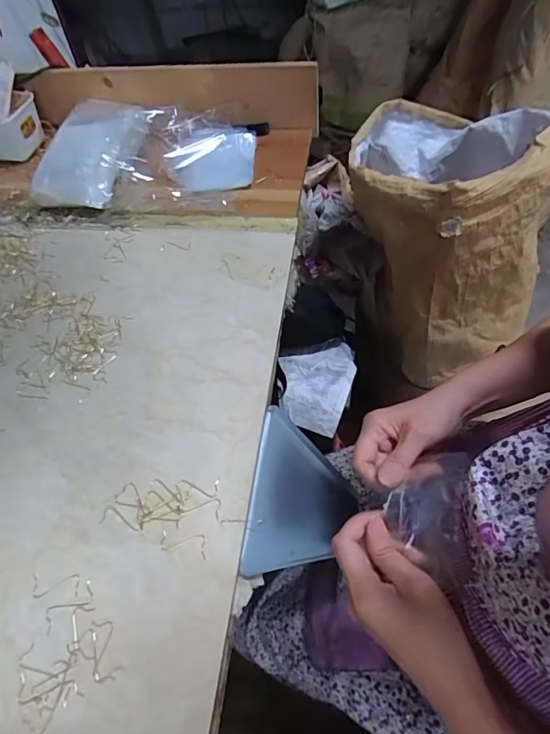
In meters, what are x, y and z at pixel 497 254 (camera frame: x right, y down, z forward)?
(0.306, -0.155, 0.592)

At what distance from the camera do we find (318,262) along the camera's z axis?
0.821 meters

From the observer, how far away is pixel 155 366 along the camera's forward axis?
43.5 centimetres

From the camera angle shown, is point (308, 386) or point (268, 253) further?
point (308, 386)

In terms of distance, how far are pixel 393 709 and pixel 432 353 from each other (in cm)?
49.0

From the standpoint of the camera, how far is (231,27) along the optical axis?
81.17 inches

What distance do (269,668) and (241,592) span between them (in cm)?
31.5

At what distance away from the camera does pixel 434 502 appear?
0.338m

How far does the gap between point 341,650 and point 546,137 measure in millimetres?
662

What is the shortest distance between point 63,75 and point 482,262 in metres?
0.647

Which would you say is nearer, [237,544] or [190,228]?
[237,544]

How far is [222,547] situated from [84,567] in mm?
110

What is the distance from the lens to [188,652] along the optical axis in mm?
303

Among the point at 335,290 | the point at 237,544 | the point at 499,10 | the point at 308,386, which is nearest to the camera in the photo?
the point at 237,544

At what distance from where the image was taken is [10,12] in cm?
66.8

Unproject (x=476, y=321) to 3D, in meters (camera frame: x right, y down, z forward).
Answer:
(0.324, -0.074, 0.693)

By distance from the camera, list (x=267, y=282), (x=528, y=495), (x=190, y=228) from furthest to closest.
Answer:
(x=190, y=228)
(x=267, y=282)
(x=528, y=495)

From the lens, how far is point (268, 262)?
49.7 cm

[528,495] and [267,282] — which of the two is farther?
[267,282]

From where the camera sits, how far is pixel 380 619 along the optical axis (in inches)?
10.89

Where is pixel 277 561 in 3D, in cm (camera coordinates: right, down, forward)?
(0.2, 16.4, 36.2)

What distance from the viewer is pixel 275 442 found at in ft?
1.339

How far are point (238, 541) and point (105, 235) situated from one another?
0.411 meters
